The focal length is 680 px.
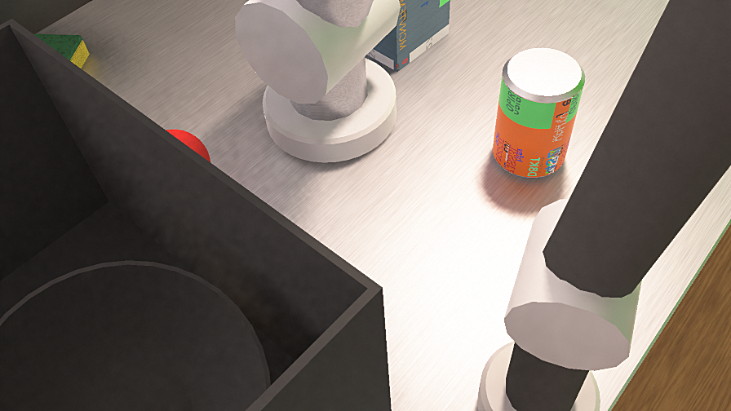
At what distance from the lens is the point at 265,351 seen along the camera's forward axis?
574 millimetres

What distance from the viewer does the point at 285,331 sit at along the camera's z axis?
1.737 feet

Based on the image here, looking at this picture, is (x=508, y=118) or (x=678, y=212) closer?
(x=678, y=212)

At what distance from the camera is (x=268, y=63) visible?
0.644 metres

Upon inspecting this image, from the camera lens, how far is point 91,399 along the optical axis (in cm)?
45.8

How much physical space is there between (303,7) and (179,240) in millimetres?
228

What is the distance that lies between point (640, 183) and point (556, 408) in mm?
243

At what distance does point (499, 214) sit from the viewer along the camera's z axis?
25.73 inches

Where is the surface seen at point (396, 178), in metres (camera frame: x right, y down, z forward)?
(0.031, -0.027, 0.689)

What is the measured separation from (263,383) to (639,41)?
621 mm

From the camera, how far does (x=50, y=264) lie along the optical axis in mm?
644

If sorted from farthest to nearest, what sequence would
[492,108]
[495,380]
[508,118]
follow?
[492,108] → [508,118] → [495,380]

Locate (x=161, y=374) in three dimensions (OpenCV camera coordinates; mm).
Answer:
(-142, 118, 471)

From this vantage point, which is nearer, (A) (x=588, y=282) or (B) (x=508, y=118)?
(A) (x=588, y=282)

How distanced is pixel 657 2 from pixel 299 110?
0.482 meters

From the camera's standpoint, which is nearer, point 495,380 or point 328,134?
point 495,380

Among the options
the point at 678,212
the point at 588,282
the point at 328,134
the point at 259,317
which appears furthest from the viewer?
the point at 328,134

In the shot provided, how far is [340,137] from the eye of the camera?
2.238 ft

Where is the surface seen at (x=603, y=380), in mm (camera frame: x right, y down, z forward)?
(191, 141, 544)

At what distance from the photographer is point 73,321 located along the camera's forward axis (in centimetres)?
45.7

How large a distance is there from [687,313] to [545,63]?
93.3 cm

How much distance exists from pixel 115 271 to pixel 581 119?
1.655 feet

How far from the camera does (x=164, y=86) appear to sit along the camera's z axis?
0.800 meters
